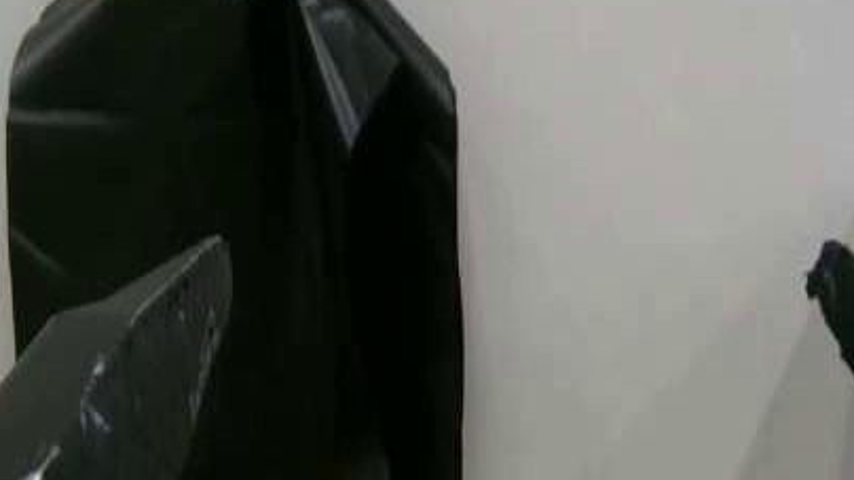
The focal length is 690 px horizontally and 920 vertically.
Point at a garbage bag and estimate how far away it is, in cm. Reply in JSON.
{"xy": [225, 85], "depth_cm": 46.1}
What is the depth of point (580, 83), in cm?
51.6
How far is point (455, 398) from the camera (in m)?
0.497
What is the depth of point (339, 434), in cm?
53.4
